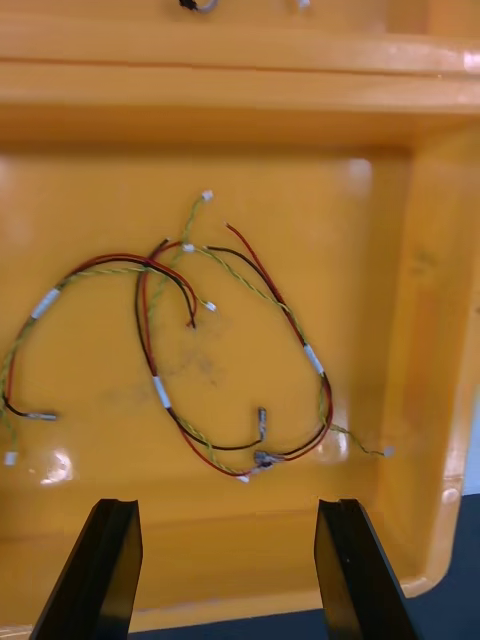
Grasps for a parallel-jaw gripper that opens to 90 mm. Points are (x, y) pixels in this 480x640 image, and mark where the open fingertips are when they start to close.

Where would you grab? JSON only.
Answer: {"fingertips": [[164, 302], [205, 275]]}

